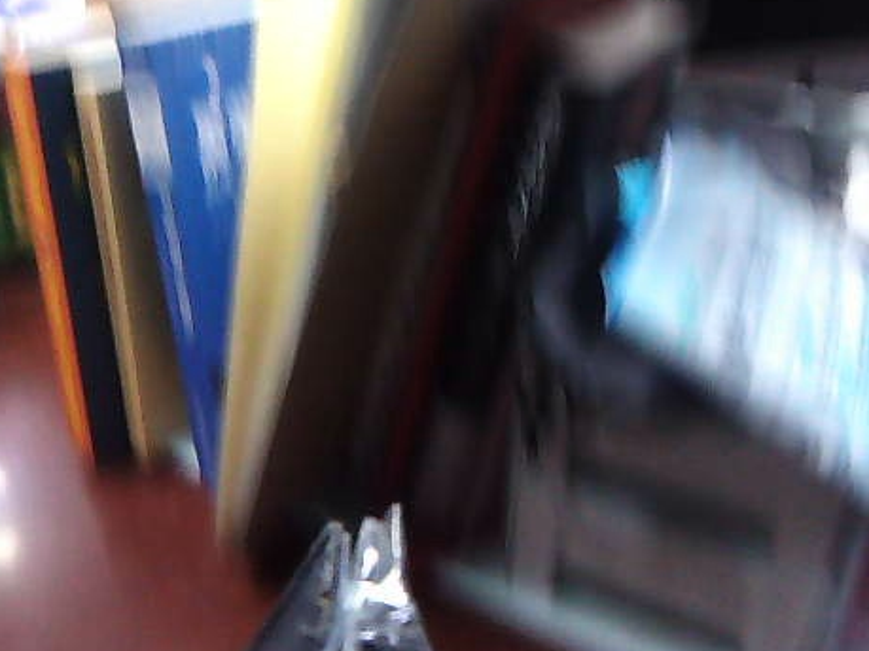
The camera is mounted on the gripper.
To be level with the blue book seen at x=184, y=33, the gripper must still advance 279 millimetres.
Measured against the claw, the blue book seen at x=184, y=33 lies left.
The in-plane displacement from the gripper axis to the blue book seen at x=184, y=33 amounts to 97 millimetres left and 42 millimetres down.
